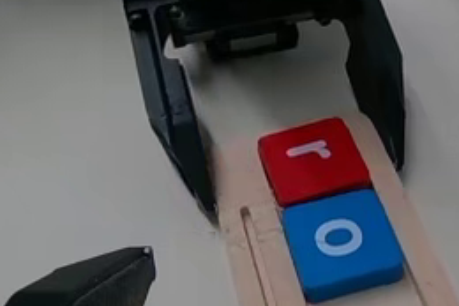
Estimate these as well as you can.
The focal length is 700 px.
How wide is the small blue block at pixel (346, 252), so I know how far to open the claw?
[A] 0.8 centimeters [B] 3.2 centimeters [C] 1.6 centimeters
B
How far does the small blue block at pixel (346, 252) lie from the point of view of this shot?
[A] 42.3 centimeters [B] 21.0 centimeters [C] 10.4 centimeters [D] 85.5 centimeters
B
